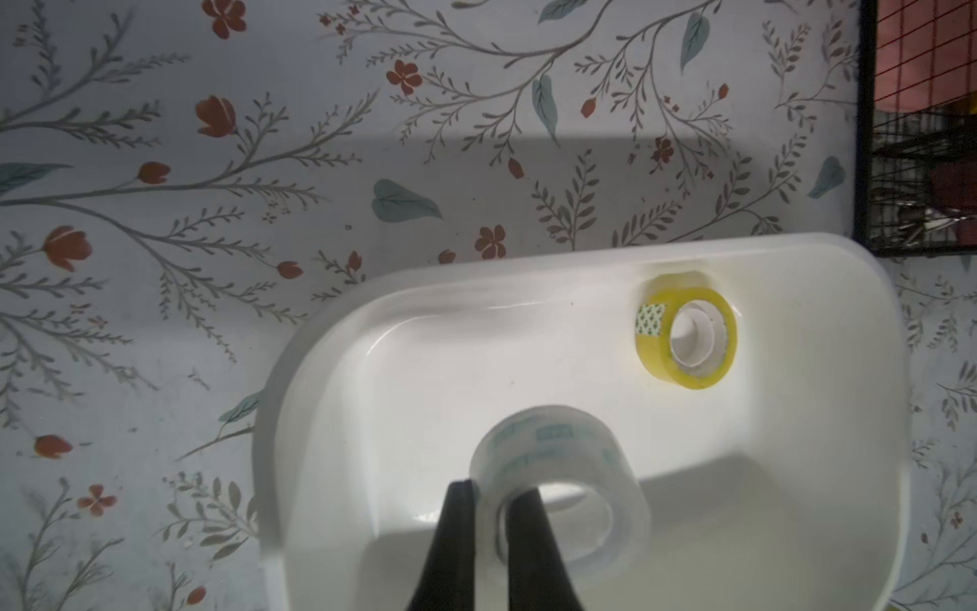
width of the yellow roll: 2.0 inches
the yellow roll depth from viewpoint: 6.9 inches
